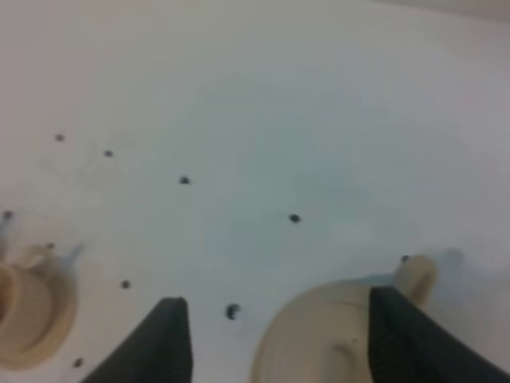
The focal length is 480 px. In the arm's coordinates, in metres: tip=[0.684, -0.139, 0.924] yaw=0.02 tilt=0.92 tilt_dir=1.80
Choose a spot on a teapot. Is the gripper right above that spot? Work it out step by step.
Teapot: pixel (319, 342)
Where the gripper would land: (319, 374)
Error right in the picture ≈ 0.000 m
Error up in the picture ≈ 0.013 m
Picture right, in the arm's axes = (cos(yaw), sin(yaw)) = (cos(0.02), sin(0.02)) = (1.000, 0.020)
Picture up, in the arm's axes = (-sin(yaw), cos(yaw)) = (-0.020, 1.000)
Move = error right × picture right + error up × picture up = 0.000 × (1.000, 0.020) + 0.013 × (-0.020, 1.000) = (0.000, 0.013) m
Target = tip + move = (0.684, -0.139) + (0.000, 0.013) = (0.684, -0.126) m
Length of the move = √(0.000² + 0.013²) = 0.013 m
Lined up (within 0.02 m)? 0.013 < 0.02, so yes
